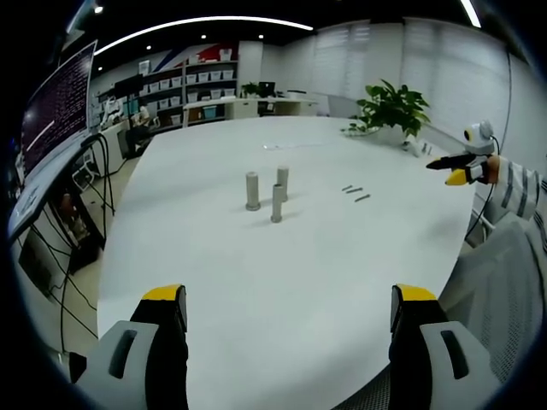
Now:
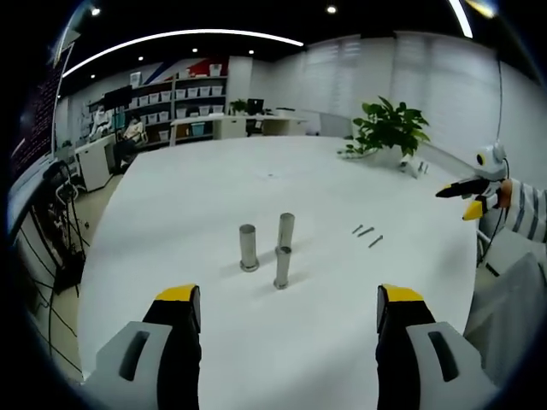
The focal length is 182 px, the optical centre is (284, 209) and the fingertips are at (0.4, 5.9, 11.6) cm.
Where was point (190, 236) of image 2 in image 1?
[205, 190]
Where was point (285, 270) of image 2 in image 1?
[278, 205]
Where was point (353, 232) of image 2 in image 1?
[343, 190]
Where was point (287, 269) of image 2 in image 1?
[280, 205]
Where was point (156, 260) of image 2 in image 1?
[176, 209]
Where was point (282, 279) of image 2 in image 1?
[277, 214]
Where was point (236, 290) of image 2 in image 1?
[240, 223]
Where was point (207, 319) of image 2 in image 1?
[211, 248]
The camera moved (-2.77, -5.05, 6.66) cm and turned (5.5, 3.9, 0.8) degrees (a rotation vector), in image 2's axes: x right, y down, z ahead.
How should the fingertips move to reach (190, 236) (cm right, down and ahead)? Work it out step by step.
In image 1: (205, 190)
Lens distortion: too large to triangulate
Depth ≈ 27.2 cm
Right of the camera ≈ -15.8 cm
Down from the camera ≈ 4.4 cm
Offset = (right, down, depth) − fingertips = (-15.8, 4.4, 27.2) − (0.4, 5.9, 11.6) = (-16.2, -1.5, 15.6) cm
Would the fingertips close on that exact spot? no
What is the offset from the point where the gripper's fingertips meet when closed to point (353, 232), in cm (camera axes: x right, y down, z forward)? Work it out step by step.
In image 1: (343, 190)
Lens distortion: too large to triangulate
Depth ≈ 32.5 cm
Right of the camera ≈ 12.9 cm
Down from the camera ≈ 4.4 cm
Offset = (right, down, depth) − fingertips = (12.9, 4.4, 32.5) − (0.4, 5.9, 11.6) = (12.5, -1.5, 20.9) cm
Would the fingertips close on that exact spot? no
